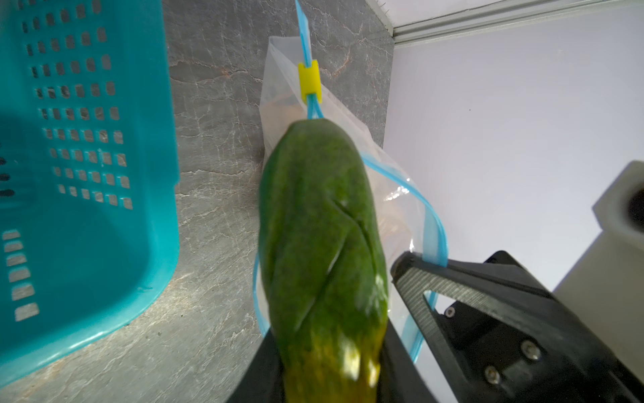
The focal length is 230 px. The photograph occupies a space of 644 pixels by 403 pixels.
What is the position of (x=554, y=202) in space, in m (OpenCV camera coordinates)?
(0.491, 0.008, 0.484)

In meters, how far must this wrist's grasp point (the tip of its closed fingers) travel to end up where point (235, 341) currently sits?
0.272

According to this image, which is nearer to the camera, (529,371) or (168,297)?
(529,371)

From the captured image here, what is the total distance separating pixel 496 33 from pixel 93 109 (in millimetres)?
700

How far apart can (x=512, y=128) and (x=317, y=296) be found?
0.638 meters

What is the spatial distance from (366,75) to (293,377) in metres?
0.516

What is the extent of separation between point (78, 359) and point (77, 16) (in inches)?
8.81

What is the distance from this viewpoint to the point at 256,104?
274 millimetres

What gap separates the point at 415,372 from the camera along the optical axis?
0.209 ft

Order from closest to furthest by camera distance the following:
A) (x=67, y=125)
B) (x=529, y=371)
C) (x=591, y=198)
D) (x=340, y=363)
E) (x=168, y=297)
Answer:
1. (x=340, y=363)
2. (x=529, y=371)
3. (x=67, y=125)
4. (x=168, y=297)
5. (x=591, y=198)

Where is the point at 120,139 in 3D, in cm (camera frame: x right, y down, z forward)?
(-10.1, -2.7, 11.2)

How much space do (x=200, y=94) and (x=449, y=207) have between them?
59.5 centimetres

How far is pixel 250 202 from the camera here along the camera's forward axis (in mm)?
288

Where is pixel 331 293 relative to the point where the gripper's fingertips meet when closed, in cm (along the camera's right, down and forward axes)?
(0.2, -2.7, -3.3)

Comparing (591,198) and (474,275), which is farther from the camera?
(591,198)

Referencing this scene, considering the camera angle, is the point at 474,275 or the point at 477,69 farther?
the point at 477,69

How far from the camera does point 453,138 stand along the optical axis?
572mm

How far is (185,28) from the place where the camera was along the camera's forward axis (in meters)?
0.201

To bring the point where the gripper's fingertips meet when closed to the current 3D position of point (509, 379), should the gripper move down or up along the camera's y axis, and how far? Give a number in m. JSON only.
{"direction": "down", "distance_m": 0.028}

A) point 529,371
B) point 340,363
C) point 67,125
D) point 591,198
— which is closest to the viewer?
point 340,363

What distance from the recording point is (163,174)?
0.114 metres

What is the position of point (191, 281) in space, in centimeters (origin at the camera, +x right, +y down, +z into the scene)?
(-14.3, 8.3, 24.0)

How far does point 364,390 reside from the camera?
0.208 feet

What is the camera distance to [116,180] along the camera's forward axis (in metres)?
0.117

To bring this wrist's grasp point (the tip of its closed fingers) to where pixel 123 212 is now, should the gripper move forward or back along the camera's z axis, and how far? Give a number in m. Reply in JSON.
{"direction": "forward", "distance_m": 0.026}

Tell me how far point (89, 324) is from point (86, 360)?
139mm

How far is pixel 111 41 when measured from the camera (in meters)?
0.098
